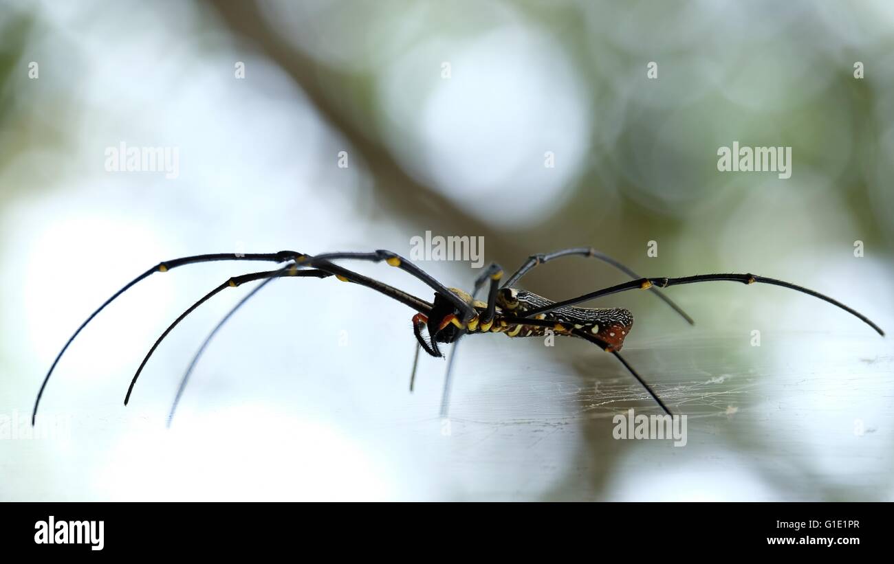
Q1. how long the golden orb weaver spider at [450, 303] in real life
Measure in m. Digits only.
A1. 0.14

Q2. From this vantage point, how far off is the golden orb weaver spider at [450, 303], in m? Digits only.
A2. 0.16

